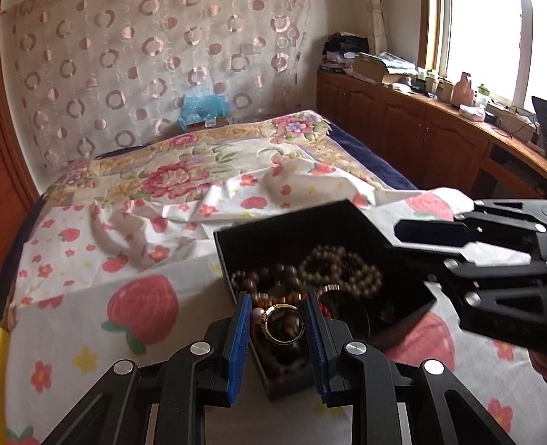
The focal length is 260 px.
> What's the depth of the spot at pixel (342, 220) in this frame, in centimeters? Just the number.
23.4
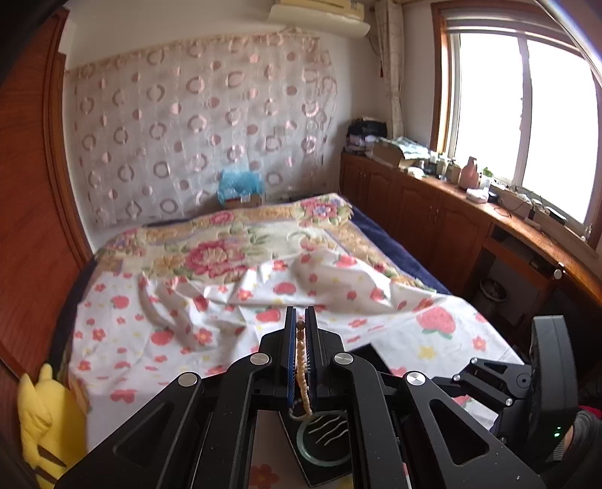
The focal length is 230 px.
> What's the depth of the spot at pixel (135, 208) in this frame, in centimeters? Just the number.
154.4
